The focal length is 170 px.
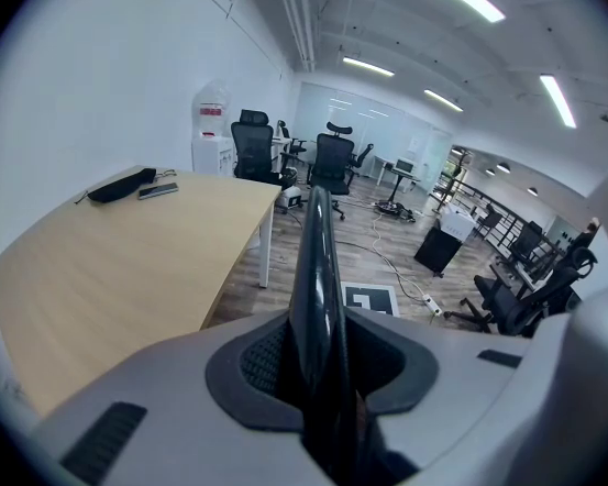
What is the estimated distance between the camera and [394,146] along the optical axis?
435.3 cm

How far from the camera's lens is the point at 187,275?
324 millimetres

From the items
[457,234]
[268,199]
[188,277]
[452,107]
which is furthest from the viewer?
[452,107]

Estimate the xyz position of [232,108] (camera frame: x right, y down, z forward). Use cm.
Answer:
(-94.8, -168.2, 165.2)

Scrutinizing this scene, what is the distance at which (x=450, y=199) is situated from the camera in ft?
13.568

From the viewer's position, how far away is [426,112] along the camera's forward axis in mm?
3466

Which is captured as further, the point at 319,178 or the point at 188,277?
the point at 319,178

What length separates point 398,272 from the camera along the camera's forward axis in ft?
5.214

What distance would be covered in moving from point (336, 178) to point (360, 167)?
3.090m

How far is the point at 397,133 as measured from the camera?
4090mm

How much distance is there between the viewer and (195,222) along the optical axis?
0.467 meters

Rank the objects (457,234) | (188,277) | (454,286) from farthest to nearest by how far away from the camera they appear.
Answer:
(454,286) → (457,234) → (188,277)

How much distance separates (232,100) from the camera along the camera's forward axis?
5.195ft

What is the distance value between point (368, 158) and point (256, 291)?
5.309 metres

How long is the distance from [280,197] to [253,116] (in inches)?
42.16

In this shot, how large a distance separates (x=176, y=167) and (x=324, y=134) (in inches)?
73.36

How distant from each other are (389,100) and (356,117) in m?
1.181

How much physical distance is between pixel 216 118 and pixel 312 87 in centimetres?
448.0

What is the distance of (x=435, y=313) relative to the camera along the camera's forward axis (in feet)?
3.860

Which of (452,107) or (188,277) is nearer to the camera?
(188,277)

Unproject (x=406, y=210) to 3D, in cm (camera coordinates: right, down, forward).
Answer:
(198.2, -61.3, 282.8)

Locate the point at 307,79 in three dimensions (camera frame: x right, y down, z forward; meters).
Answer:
(-0.006, -4.837, 3.620)

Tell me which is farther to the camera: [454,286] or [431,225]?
[431,225]
